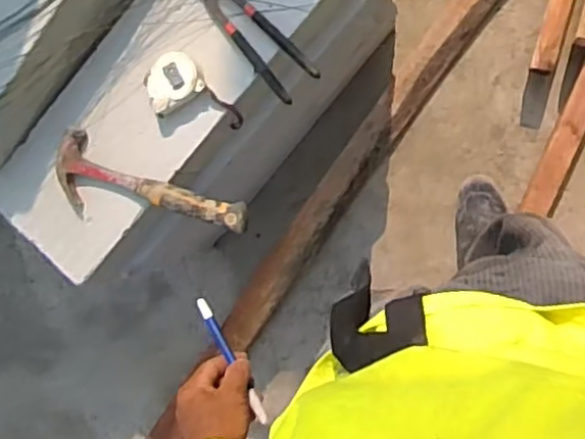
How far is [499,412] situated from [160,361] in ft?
4.59

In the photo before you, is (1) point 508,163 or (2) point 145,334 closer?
(1) point 508,163

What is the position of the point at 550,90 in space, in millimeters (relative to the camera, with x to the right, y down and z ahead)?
(504, -252, 1316)

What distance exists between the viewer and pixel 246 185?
1193 mm

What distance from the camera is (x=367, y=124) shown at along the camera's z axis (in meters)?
1.36

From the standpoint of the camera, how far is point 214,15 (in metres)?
0.92

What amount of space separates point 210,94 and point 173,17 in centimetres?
12.4

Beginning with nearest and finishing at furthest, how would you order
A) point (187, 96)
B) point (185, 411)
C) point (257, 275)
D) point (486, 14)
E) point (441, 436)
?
point (441, 436) → point (185, 411) → point (187, 96) → point (486, 14) → point (257, 275)

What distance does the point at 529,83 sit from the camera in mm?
1325

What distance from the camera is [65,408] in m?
1.68

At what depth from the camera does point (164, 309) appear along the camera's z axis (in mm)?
1630

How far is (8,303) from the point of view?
65.06 inches

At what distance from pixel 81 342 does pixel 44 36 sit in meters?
0.93

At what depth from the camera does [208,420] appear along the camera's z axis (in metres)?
0.67

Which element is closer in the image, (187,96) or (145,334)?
(187,96)

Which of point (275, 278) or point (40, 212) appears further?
point (275, 278)

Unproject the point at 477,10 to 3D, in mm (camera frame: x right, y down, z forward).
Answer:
(357, -403, 1305)

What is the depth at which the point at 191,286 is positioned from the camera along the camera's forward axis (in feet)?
5.27

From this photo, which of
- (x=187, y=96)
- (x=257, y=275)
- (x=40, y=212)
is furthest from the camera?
(x=257, y=275)

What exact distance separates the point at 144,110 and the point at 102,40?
114 mm

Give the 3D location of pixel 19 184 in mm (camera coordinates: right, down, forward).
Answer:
(-394, -52, 1025)

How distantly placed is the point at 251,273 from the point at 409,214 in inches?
13.93

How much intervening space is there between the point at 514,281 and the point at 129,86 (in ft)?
1.96
